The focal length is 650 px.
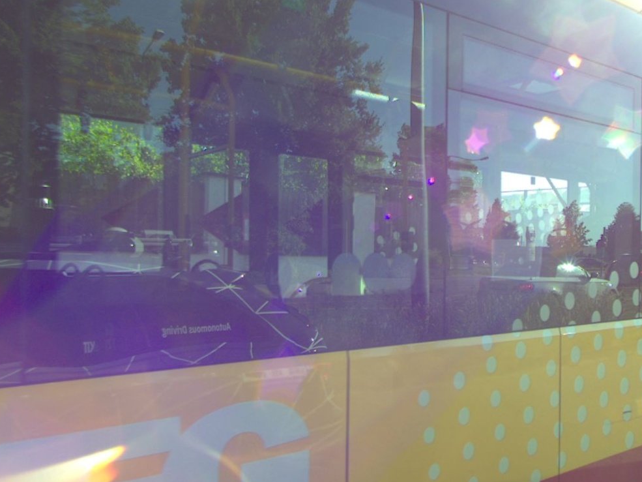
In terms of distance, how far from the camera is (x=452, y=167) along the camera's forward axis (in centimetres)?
240

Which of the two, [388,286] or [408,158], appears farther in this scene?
[388,286]

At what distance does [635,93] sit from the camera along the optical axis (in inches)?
126

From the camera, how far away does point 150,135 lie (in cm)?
348

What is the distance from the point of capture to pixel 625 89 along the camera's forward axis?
3289 mm

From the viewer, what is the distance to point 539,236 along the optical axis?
2.76 meters

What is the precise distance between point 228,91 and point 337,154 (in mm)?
1425

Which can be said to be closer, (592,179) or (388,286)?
(388,286)

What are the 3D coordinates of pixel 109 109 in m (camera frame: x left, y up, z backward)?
(1.32, 0.79, -4.11)

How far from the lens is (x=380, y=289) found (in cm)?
507

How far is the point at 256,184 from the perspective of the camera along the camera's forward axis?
4829mm

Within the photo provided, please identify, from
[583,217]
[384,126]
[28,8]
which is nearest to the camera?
[28,8]

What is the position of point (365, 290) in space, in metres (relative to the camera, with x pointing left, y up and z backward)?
(-0.36, -0.38, -5.12)

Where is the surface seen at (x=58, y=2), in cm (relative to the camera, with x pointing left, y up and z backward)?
(64, 57, -162)

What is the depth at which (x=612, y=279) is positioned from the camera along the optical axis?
3.28 m

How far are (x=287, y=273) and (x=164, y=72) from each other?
2.12m

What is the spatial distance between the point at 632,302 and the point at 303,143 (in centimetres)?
218

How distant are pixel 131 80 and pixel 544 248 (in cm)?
248

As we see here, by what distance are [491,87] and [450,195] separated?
46 cm

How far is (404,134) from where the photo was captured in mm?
5207

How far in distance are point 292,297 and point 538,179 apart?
344cm

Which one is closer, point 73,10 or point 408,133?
point 73,10

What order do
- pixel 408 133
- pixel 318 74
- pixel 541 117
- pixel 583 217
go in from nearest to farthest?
pixel 318 74 → pixel 583 217 → pixel 408 133 → pixel 541 117
